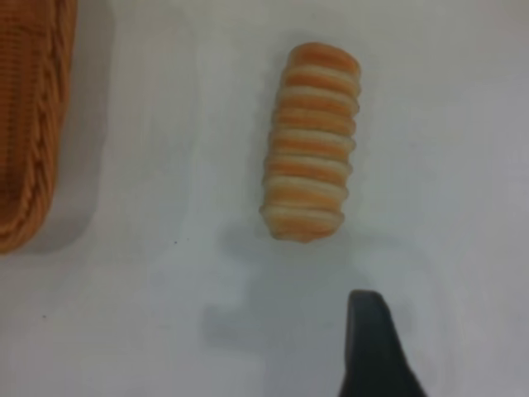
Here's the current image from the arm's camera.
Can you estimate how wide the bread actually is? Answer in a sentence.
A grasp on the bread requires a jaw opening of about 61mm.

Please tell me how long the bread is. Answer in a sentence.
Judging from the image, the bread is about 143mm long.

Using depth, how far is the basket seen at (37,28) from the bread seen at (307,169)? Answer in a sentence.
The basket seen at (37,28) and the bread seen at (307,169) are 218mm apart.

